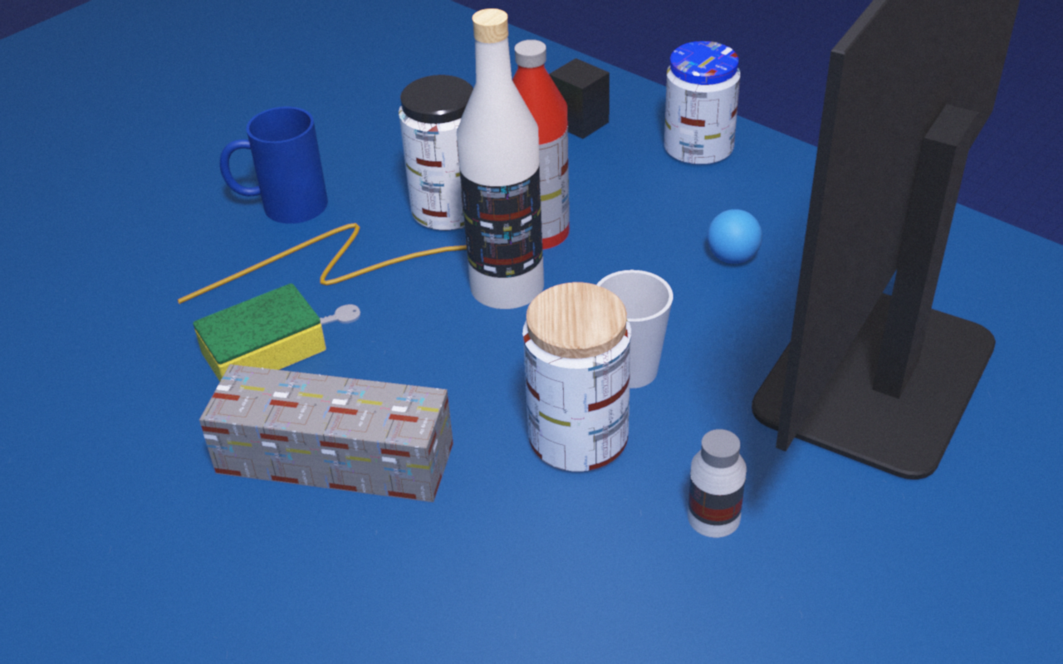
closer to camera: the block @ (584, 95) or the monitor @ (884, 228)? Of the block @ (584, 95) and the monitor @ (884, 228), nearest the camera position is the monitor.
The point at (952, 207) or the point at (486, 219), farther from camera? Of the two, the point at (952, 207) and the point at (486, 219), the farther is the point at (486, 219).
Depth reading at the box @ (329, 432), in cm? The distance between the lens and the box @ (329, 432) is 103 cm.
What is the distance between the camera and the point at (830, 329), in cm? The estimated depth of the point at (830, 329) from the camera is 89 cm.
How far does the point at (594, 478) lie from the point of view of this shot, in cm? The distance between the lens and the point at (594, 478) is 107 cm.
Let me know the depth of the point at (430, 456). (Unit: cm) Along the camera's viewing axis, the point at (430, 456) is 103 cm out.
